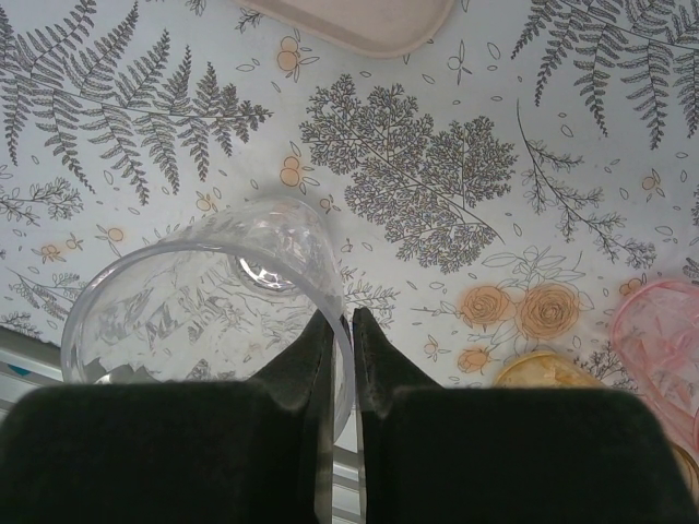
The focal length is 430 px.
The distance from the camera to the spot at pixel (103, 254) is 25.5 cm.
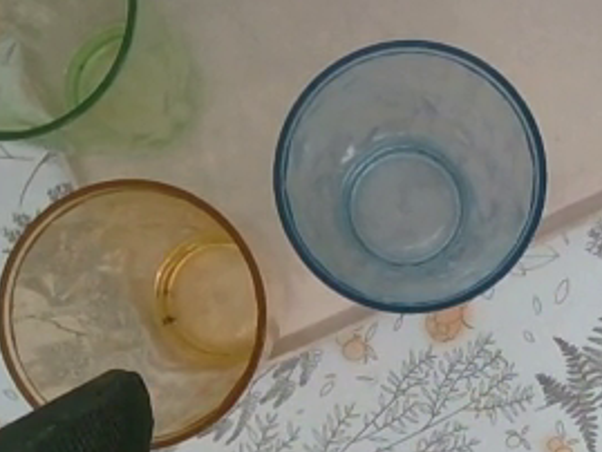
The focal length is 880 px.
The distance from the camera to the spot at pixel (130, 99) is 30.4 cm.
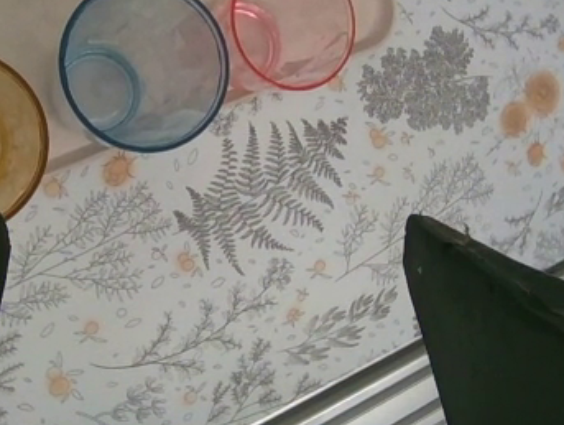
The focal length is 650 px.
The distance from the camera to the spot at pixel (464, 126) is 56.2 cm.
